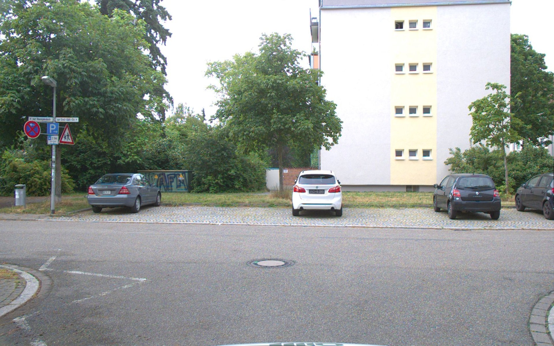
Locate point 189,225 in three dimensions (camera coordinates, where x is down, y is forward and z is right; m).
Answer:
(1.55, 13.84, -2.73)

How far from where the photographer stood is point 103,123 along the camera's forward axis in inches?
755

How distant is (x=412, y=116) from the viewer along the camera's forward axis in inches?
1232

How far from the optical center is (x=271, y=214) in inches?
664

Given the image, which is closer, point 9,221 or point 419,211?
point 9,221

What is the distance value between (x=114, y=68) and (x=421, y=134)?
66.8 feet

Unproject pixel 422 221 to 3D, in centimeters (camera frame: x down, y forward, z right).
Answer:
(157, 1498, 455)

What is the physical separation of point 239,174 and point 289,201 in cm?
1017

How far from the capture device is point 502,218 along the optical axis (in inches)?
605

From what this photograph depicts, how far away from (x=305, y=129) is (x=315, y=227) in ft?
23.9

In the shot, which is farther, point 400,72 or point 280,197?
point 400,72

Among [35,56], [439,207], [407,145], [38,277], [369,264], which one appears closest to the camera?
[38,277]

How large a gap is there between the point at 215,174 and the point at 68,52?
12947mm

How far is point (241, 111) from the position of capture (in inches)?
820

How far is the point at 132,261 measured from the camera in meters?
7.57

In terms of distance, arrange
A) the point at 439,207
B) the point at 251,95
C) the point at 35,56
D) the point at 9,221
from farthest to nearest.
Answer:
the point at 251,95
the point at 439,207
the point at 35,56
the point at 9,221

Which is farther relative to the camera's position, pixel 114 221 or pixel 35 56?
pixel 35 56

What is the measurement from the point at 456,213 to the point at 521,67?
24.4m

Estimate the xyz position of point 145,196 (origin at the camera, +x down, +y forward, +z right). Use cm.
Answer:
(98, 1829, -534)

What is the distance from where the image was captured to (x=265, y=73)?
68.7 ft

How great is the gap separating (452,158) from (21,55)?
2413cm

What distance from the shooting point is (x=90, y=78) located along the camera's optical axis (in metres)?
18.8

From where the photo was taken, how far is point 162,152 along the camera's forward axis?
106 feet
